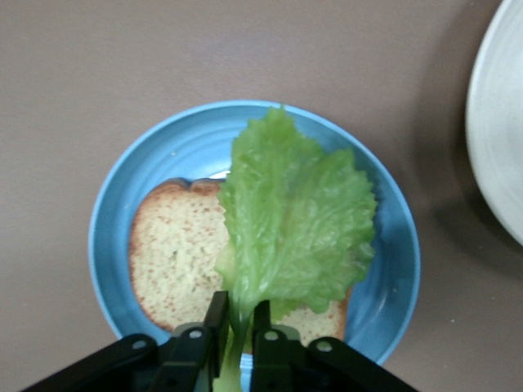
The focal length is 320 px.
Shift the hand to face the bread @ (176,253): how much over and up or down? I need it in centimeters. left: 4.0 centimetres / up: 2.4 centimetres
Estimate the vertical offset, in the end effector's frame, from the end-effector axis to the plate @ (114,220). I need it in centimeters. up: 4.0 centimetres
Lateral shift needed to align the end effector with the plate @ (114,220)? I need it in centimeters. left: 8.5 centimetres
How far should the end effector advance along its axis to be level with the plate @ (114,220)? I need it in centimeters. approx. 4.5 centimetres
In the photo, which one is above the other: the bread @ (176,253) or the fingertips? the bread @ (176,253)
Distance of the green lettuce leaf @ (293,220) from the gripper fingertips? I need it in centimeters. approx. 5.9 centimetres
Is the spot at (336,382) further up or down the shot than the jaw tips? down
